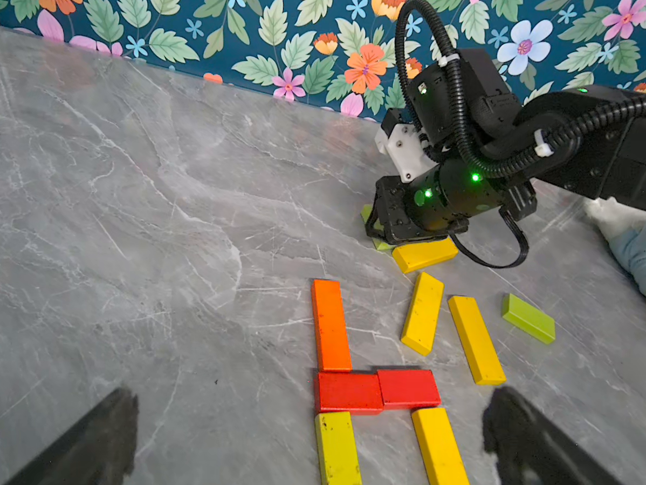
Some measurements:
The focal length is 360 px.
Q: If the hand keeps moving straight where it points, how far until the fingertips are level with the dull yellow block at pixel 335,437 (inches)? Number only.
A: 4.7
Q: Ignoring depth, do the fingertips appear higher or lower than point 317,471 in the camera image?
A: higher
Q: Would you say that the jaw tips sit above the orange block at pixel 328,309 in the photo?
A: no
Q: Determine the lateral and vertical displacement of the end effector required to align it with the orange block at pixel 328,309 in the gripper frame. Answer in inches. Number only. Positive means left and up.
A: [-0.3, -6.8]
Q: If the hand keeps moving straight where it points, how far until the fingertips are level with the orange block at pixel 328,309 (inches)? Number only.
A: 8.7
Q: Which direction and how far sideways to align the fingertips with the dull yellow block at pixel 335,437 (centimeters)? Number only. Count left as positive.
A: -1.3
